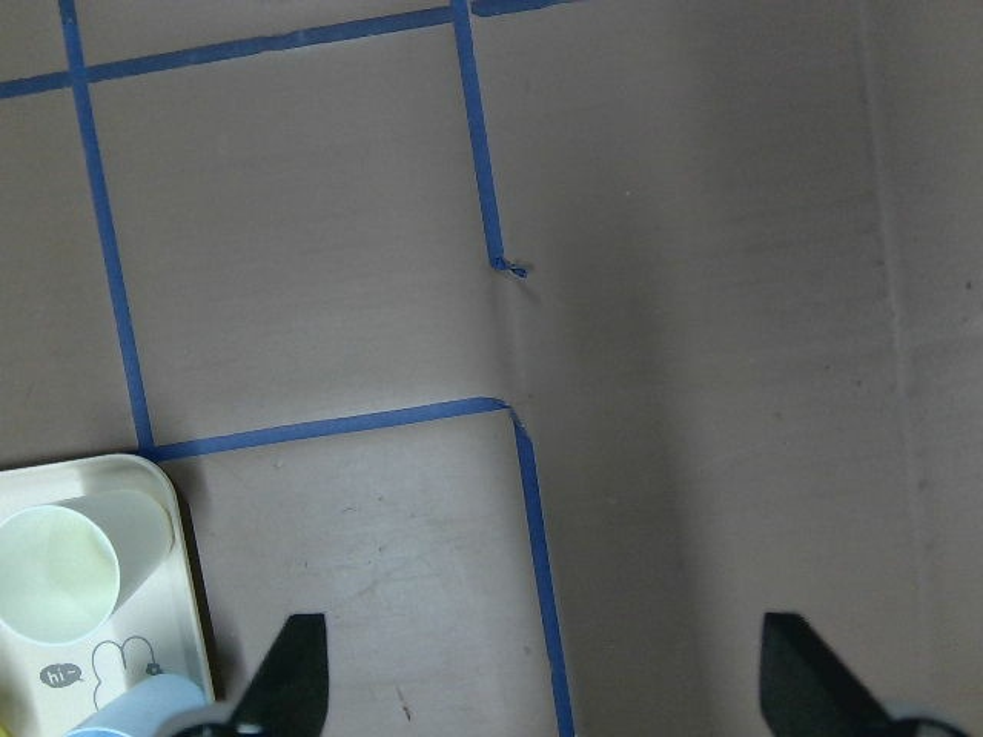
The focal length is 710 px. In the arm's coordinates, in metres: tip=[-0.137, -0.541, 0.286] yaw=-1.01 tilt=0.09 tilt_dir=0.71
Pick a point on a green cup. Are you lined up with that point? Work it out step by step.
Green cup: at (56, 567)
Where the gripper would land: (525, 450)
Error right in the picture: about -0.295 m
Error up in the picture: about -0.066 m
Picture right, in the arm's axes = (cos(yaw), sin(yaw)) = (cos(-1.01), sin(-1.01)) = (0.532, -0.847)
Picture up, in the arm's axes = (-sin(yaw), cos(yaw)) = (0.847, 0.532)
Move = error right * picture right + error up * picture up = -0.295 * (0.532, -0.847) + (-0.066) * (0.847, 0.532) = (-0.213, 0.215) m
Goal = tip + move = (-0.137, -0.541) + (-0.213, 0.215) = (-0.350, -0.326) m
Length of the move = sqrt((-0.213)^2 + 0.215^2) = 0.303 m
Lined up (within 0.02 m)? 0.303 >= 0.02, so no
